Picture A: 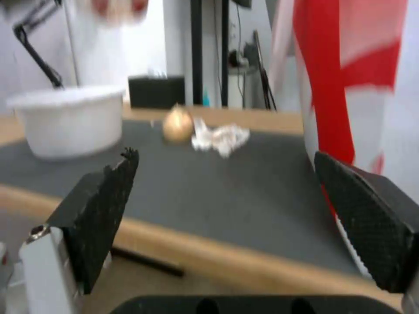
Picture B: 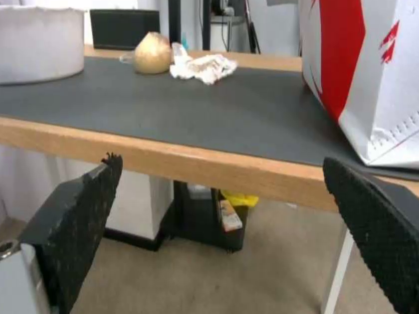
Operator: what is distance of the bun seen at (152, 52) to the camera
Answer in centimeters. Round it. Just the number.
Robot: 50
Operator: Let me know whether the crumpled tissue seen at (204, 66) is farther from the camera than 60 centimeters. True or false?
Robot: false
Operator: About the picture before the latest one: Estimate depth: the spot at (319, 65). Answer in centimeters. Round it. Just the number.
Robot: 22
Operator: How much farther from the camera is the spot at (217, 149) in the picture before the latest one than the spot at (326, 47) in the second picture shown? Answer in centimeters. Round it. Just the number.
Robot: 23
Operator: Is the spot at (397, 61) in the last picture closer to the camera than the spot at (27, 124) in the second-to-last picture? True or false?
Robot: true
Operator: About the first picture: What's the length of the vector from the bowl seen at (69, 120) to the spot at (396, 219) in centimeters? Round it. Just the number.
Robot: 50
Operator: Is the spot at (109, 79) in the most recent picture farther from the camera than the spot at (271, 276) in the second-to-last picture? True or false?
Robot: true
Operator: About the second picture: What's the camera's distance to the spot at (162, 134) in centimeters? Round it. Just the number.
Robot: 27
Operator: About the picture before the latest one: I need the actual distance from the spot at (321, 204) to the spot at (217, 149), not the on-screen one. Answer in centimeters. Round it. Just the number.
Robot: 24
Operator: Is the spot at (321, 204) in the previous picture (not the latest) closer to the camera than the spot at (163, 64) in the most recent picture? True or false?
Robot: true
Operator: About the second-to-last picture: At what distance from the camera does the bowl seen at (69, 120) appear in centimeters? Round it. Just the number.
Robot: 42
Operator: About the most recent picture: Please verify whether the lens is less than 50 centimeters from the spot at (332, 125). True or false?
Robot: true
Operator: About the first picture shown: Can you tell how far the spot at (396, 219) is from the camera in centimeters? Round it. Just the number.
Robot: 7
